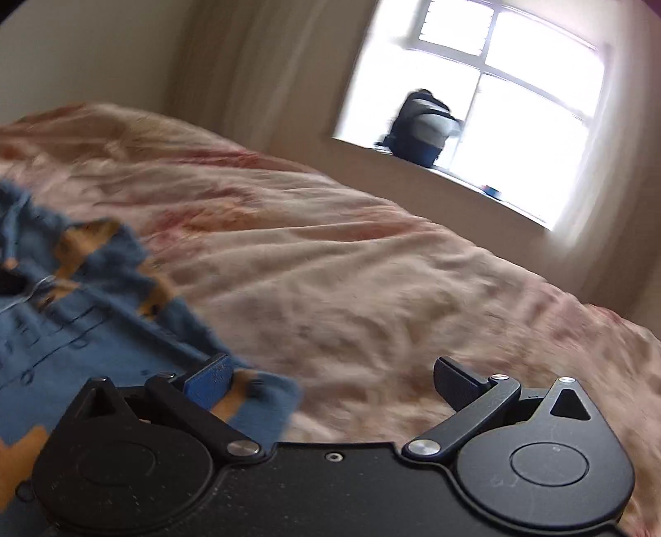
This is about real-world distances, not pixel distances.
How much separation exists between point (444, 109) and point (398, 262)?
1540mm

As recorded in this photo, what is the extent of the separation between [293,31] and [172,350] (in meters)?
1.813

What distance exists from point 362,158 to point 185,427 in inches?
63.50

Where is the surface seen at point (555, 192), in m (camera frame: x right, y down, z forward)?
(1.556, -0.638, 1.696)

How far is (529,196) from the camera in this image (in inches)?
70.03

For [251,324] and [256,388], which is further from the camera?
[251,324]

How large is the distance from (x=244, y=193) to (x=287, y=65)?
60.16 inches

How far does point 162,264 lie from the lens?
0.201 metres

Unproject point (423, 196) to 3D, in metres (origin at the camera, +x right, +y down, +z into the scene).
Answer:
(0.441, -0.433, 1.454)

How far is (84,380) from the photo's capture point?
0.339 ft

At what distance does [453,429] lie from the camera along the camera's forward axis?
0.205ft

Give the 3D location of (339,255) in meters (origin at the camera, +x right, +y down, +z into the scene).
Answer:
(0.005, -0.024, 0.272)

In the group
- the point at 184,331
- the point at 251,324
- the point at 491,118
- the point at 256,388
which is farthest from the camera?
the point at 491,118

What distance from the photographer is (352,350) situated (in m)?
0.187

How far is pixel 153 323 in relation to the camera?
0.494 ft

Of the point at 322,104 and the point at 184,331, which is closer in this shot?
the point at 184,331

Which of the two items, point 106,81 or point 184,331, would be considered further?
point 106,81

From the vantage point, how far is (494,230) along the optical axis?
53.13 inches

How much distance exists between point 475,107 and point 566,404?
2324mm

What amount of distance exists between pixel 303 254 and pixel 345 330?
89 mm

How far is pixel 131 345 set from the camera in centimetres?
13.3

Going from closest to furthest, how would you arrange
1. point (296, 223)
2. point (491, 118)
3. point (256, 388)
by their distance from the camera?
point (256, 388) → point (296, 223) → point (491, 118)

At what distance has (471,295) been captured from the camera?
0.901 ft
